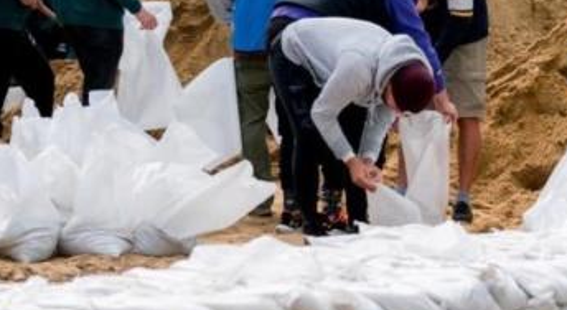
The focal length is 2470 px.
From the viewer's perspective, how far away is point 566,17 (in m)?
15.2

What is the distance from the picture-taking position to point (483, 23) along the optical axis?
475 inches

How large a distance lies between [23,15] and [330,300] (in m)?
5.24

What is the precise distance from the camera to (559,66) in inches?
566

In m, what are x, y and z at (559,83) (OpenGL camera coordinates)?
(1.59, 0.41, -14.31)

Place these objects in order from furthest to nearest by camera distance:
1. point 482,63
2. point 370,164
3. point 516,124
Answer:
1. point 516,124
2. point 482,63
3. point 370,164

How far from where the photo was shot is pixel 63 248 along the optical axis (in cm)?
1043

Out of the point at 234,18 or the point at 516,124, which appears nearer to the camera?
the point at 234,18

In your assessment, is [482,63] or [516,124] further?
[516,124]

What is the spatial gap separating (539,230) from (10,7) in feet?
10.6

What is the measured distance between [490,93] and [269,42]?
409 cm

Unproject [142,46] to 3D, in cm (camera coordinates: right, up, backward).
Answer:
(-79, 60, -1378)

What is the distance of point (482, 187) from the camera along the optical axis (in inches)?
542

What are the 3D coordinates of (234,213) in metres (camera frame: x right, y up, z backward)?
(-0.20, -0.25, -10.35)

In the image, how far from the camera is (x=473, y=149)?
40.0 feet

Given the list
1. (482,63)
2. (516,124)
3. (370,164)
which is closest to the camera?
(370,164)

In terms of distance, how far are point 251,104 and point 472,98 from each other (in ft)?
3.54

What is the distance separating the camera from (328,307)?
7.36 meters

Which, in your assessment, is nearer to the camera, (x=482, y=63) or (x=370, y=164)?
(x=370, y=164)

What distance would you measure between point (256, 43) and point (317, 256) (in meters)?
3.92

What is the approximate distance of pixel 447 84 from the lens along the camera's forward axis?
12.1 m

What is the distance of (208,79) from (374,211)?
2.28m

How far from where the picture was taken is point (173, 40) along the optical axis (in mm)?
16315
